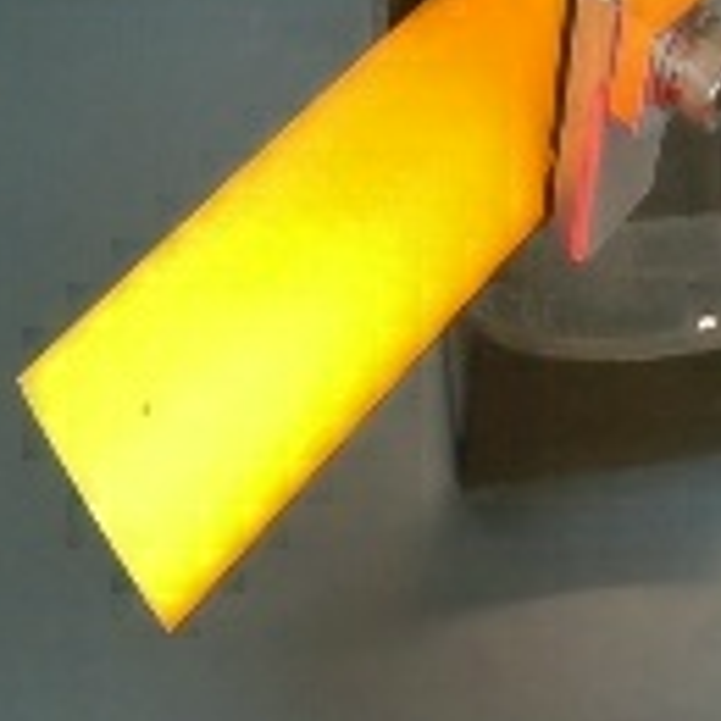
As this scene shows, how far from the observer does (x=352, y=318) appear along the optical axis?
0.128 meters

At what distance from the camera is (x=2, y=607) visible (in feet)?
0.970

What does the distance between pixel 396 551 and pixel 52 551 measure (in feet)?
0.374

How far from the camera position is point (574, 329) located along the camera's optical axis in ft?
1.052

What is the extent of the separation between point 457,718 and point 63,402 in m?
0.188

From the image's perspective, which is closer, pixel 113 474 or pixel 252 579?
pixel 113 474

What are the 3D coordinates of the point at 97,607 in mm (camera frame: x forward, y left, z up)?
(295, 84, -60)

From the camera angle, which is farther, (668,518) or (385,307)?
(668,518)

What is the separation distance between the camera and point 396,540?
29.9cm

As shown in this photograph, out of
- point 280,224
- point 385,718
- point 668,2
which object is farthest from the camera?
point 385,718

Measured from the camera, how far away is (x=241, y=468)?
0.122m

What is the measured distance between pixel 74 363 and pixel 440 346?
21.6cm

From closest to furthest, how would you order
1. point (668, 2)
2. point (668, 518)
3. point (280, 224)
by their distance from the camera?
point (668, 2) < point (280, 224) < point (668, 518)

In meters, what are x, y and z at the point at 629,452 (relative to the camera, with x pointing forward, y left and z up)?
(0.298, -0.094, -0.024)

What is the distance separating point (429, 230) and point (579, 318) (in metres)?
0.203

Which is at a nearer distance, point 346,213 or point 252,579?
point 346,213

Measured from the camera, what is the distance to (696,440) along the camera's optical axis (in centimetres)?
29.8

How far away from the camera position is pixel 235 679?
283mm

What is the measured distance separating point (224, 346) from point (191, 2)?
1.034 ft

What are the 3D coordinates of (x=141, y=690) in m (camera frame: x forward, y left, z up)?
(0.283, 0.067, -0.077)

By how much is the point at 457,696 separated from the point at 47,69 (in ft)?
0.880

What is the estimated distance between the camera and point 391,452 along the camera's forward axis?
31.2cm

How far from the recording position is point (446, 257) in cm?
13.4
